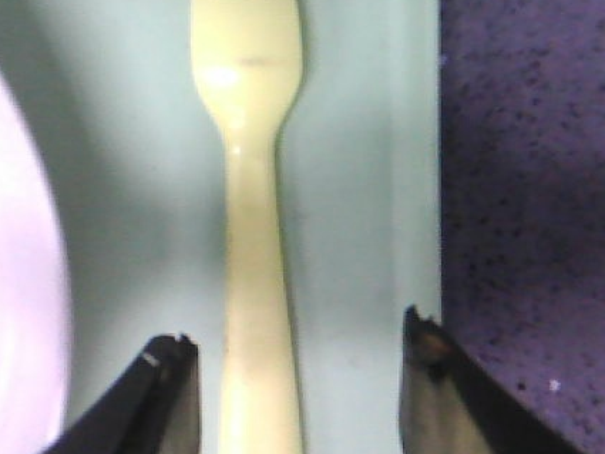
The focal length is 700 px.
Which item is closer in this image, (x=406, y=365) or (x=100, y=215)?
(x=406, y=365)

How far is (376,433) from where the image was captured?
183mm

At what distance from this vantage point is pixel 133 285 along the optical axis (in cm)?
17.2

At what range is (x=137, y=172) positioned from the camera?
167 millimetres

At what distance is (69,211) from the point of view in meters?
0.17

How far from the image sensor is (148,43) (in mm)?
162

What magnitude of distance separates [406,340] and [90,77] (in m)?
0.10

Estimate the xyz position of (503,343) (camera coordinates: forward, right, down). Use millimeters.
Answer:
(183, 51, 30)

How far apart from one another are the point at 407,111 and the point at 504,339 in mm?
64

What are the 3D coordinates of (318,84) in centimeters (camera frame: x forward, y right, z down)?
(16.7, 0.4, -3.4)

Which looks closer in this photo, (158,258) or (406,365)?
(406,365)

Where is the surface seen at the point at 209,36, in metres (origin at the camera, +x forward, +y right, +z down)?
(0.160, -0.021, -0.044)

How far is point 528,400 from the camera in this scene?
0.609ft

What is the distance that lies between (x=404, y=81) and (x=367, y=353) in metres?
0.07

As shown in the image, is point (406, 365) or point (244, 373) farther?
point (244, 373)

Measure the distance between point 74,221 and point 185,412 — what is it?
7.9 cm

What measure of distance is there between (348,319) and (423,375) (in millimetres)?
77

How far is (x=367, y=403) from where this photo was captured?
0.594 feet

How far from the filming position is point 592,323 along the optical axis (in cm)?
18.4

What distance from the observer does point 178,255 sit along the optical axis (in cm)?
17.2

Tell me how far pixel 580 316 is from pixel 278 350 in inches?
3.05
